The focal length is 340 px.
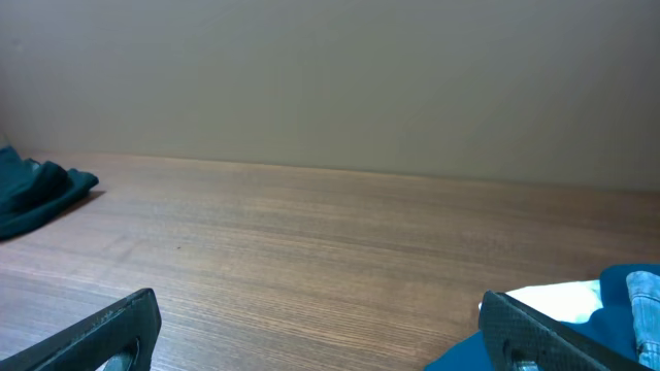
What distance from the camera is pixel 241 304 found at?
13.50 inches

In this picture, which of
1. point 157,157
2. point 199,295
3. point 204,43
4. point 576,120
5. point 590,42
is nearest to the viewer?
point 199,295

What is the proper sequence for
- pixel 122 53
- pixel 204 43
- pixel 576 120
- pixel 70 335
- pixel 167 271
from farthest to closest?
pixel 122 53 → pixel 204 43 → pixel 576 120 → pixel 167 271 → pixel 70 335

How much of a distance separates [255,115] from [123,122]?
32.2cm

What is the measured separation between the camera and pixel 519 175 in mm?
563

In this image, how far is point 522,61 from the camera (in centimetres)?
48.6

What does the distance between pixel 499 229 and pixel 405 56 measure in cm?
29.3

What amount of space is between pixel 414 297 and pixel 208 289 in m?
0.220

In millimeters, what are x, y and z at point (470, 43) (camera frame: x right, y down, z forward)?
(213, -208, 492)

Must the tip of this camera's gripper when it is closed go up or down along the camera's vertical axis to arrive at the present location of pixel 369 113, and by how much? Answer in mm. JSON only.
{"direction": "up", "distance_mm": 157}

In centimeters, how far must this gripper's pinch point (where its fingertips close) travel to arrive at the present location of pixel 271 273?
30.4

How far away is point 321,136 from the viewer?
2.046 feet

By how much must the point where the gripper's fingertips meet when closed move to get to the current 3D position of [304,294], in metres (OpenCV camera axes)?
(-0.023, 0.081, 0.257)

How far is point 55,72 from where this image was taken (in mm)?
711

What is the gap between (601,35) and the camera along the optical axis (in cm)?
44.9

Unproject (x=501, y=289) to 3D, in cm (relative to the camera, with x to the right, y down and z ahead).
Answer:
(18.3, 11.0, 34.9)

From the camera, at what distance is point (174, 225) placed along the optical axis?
483 millimetres

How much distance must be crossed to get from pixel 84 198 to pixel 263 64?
0.388 meters

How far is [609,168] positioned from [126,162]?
90.2cm

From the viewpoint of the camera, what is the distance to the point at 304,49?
1.830 ft

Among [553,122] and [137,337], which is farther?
[553,122]

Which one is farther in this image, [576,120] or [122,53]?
[122,53]

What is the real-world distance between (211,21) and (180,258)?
16.05 inches

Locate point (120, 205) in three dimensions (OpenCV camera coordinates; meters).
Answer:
(-0.337, 0.035, 0.541)

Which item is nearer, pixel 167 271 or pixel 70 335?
pixel 70 335

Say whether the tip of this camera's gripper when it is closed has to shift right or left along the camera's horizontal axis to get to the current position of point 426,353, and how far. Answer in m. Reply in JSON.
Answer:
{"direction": "right", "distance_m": 0.085}

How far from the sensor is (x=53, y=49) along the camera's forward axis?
2.251 feet
